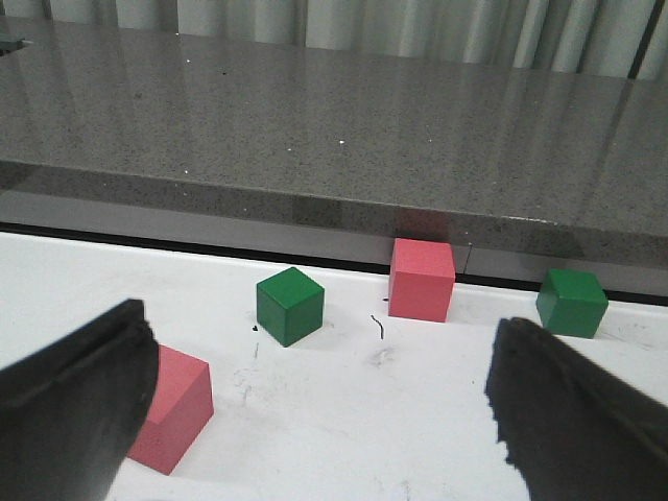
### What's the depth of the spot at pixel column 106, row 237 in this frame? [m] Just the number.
0.622

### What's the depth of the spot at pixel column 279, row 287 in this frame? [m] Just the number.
0.492

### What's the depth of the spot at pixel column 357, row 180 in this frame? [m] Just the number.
0.591

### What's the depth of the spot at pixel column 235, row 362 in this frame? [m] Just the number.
0.474

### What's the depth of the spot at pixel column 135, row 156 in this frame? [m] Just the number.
0.603

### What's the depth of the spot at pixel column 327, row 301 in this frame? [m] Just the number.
0.553

